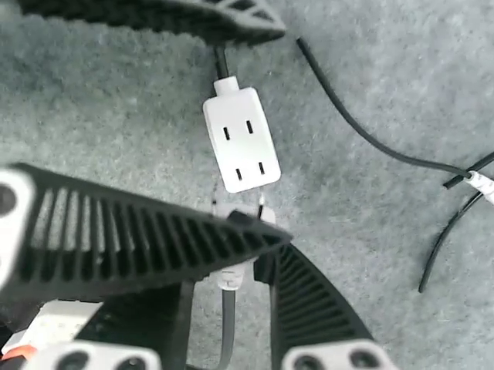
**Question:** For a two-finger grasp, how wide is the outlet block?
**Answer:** about 2.9 cm

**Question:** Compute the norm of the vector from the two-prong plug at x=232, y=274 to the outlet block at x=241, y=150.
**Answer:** about 7.5 cm

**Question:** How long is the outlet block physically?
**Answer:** about 5.6 cm

